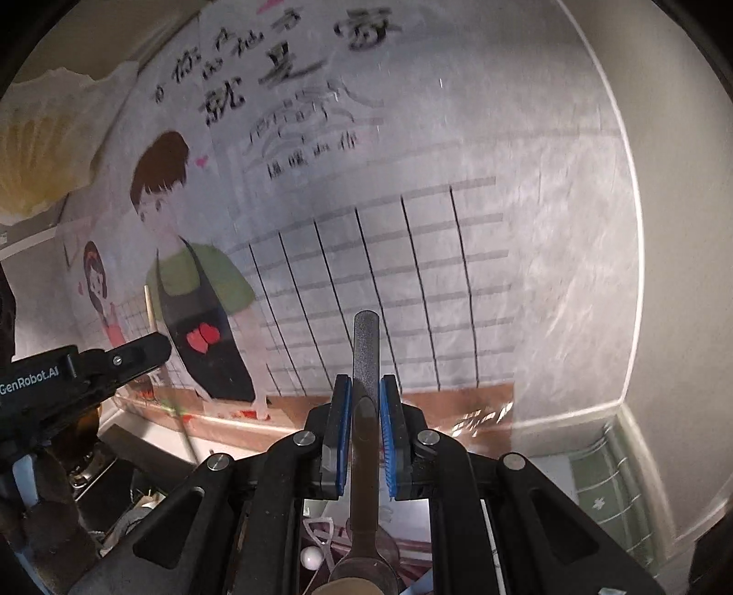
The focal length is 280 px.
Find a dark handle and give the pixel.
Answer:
(365, 347)

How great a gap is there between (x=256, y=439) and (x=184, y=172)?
40.4cm

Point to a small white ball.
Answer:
(310, 559)

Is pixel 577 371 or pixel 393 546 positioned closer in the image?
pixel 393 546

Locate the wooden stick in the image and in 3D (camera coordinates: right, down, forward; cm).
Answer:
(149,306), at (-36.8, -0.8, 37.9)

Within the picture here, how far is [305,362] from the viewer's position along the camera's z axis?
31.5cm

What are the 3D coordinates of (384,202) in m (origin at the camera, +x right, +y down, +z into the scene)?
(0.016, -0.091, 0.224)

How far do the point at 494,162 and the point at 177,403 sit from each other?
65.5 centimetres

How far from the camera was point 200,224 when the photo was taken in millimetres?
285

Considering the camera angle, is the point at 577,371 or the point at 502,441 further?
the point at 502,441

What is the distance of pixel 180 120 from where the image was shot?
236 millimetres

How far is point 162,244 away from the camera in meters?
0.317

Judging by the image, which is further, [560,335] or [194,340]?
[194,340]

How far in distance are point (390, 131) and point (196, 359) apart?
0.410 m

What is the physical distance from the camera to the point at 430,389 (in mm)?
282

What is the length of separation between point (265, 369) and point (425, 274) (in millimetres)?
232

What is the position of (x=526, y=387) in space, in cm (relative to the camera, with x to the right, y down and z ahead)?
(16.6, 7.9, 25.1)

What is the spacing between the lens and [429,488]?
0.065 meters

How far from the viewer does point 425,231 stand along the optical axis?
8.84 inches

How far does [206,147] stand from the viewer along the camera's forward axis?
24.4cm
